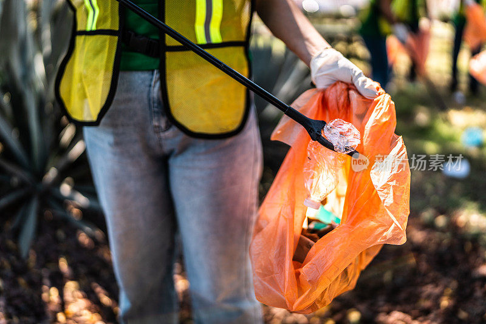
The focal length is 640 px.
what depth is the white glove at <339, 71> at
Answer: Its depth is about 1.24 metres.
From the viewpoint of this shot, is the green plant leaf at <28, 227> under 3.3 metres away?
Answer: yes
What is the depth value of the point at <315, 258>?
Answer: It's roughly 1.20 metres from the lens.
